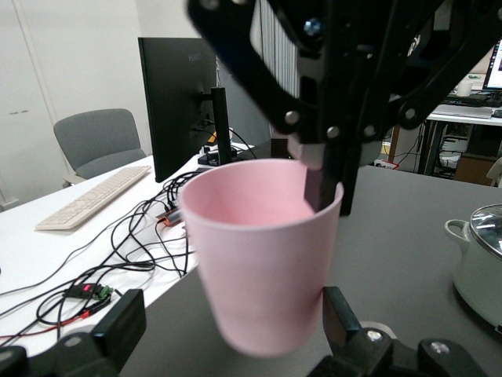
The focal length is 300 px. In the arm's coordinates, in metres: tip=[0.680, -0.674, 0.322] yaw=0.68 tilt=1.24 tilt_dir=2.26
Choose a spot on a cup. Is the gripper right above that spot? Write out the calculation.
Cup: at (263, 268)
Spot straight below the gripper: (234, 306)
Gap right in the picture ≈ 0.016 m
Gap up in the picture ≈ -0.025 m (measured in the arm's xy plane; from this camera angle, the point appears above the landing spot)
Picture right, in the arm's axes = (cos(yaw), sin(yaw)) = (cos(0.68), sin(0.68)) = (0.778, 0.629)
Picture up, in the arm's axes = (-sin(yaw), cos(yaw)) = (-0.629, 0.778)
Move = gap right × picture right + gap up × picture up = 0.016 × (0.778, 0.629) + (-0.025) × (-0.629, 0.778) = (0.028, -0.009) m
Goal = tip + move = (0.680, -0.674) + (0.028, -0.009) = (0.708, -0.683) m
Length of the move = √(0.028² + (-0.009)²) = 0.029 m
Lined up (within 0.02 m)? 0.029 ≥ 0.02, so no
